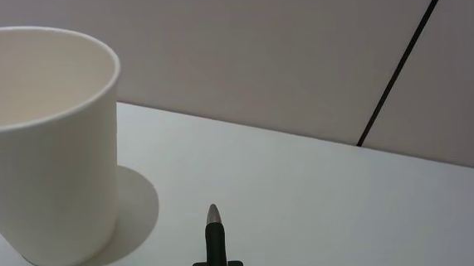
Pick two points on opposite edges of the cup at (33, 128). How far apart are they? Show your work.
Actual size ≈ 13.6 cm
Endpoints: (33, 27), (33, 263)
Size in pixels = 263 - 27 = 236 px
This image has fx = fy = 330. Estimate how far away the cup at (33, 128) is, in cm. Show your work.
Depth = focal length × actual size / size in pixels = 330 × 13.6 / 236 = 19.0 cm
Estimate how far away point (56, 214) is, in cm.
16.6
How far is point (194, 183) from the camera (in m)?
0.269
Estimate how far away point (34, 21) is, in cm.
29.6
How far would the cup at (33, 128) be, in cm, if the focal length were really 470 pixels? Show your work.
Depth = focal length × actual size / size in pixels = 470 × 13.6 / 236 = 27.1 cm
